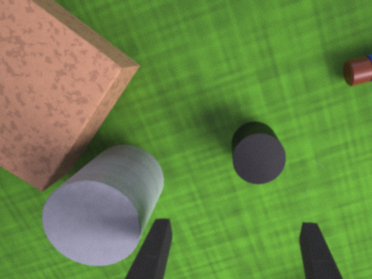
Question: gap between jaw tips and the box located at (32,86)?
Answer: Straight-line range from the fingertips to the box located at (32,86): 117 mm.

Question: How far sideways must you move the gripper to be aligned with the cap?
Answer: In the left-right direction, the cap is displaced from the claw by 11 mm to the right.

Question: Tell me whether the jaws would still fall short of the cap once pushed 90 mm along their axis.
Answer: No.

